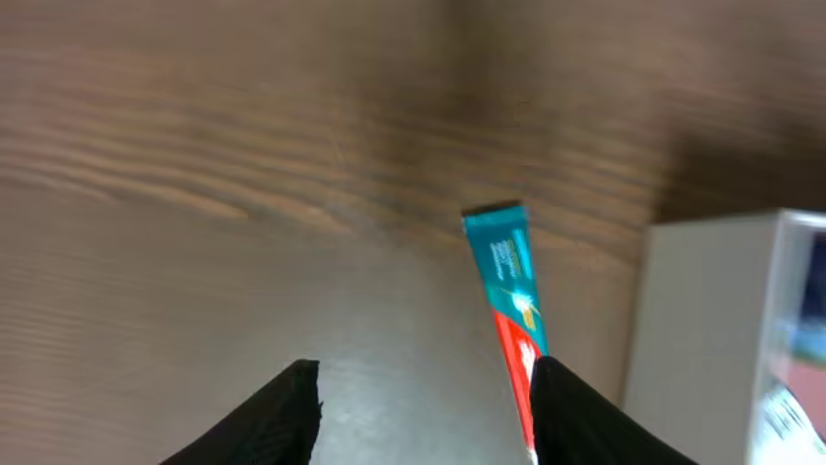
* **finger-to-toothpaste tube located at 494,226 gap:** 0.14 m
